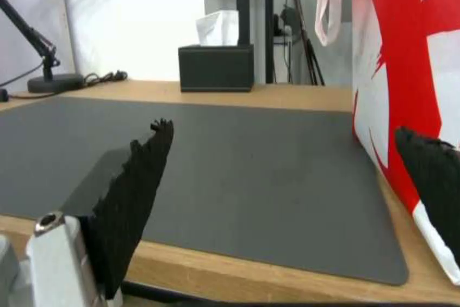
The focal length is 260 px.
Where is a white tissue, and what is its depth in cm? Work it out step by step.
Position in the image: (217, 28)
Endpoints: (197, 28), (238, 28)
Size in pixels = 238 − 197 = 41 px
Real size ≈ 12.0 cm
Distance = focal length × real size / size in pixels = 260 × 12.0 / 41 = 76.1 cm
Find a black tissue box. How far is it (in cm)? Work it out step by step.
Position in the image: (219, 68)
Endpoints: (179, 68), (253, 68)
Size in pixels = 253 − 179 = 74 px
Real size ≈ 20.9 cm
Distance = focal length × real size / size in pixels = 260 × 20.9 / 74 = 73.4 cm
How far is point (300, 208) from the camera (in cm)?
28.3
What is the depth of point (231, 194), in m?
0.309
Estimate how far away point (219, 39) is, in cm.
77.2
